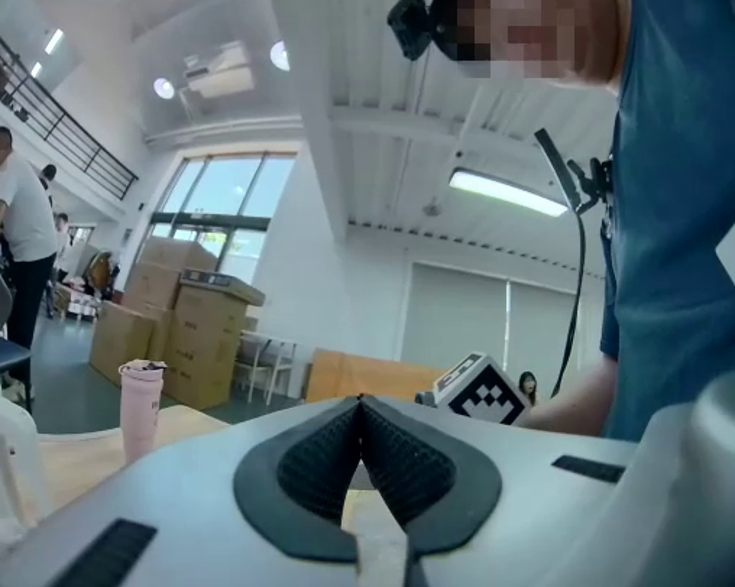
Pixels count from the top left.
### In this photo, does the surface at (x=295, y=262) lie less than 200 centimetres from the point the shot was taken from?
Nope

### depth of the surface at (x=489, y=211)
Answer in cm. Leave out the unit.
254.1

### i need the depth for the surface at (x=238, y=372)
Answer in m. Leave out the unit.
2.490

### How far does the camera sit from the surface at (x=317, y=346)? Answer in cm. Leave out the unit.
300.1

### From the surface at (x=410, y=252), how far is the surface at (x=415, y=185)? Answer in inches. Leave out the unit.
48.6

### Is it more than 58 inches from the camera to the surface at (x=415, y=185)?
Yep

